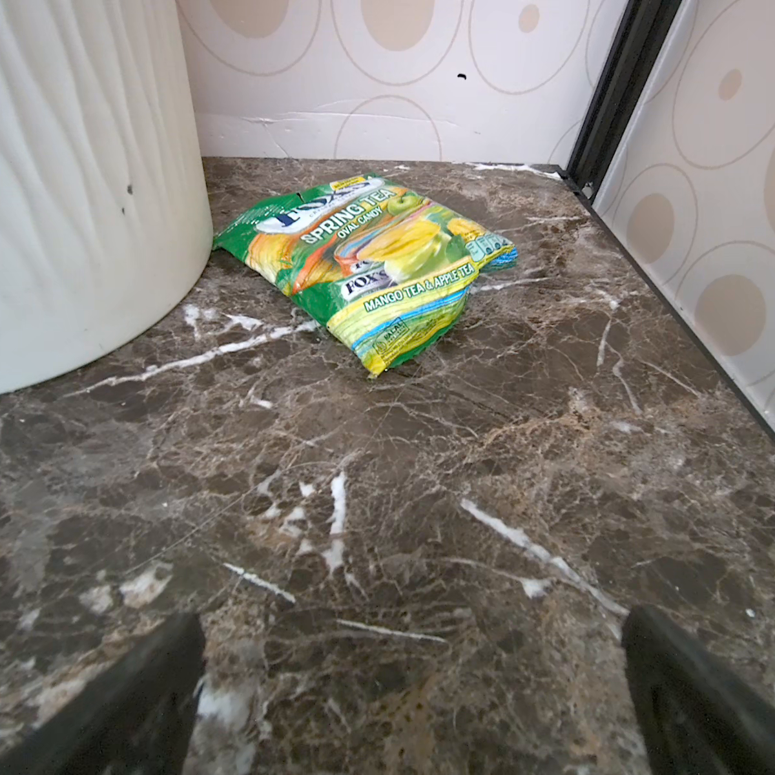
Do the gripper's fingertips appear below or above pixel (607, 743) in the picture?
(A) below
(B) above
(B) above
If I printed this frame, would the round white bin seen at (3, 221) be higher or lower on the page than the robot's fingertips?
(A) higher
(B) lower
(A) higher
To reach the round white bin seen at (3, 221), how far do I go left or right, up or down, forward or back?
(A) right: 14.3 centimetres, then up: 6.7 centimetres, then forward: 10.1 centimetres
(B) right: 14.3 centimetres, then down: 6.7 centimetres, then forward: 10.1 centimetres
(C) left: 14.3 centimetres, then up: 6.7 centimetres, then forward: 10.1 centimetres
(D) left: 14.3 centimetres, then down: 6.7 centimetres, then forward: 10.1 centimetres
(C) left: 14.3 centimetres, then up: 6.7 centimetres, then forward: 10.1 centimetres
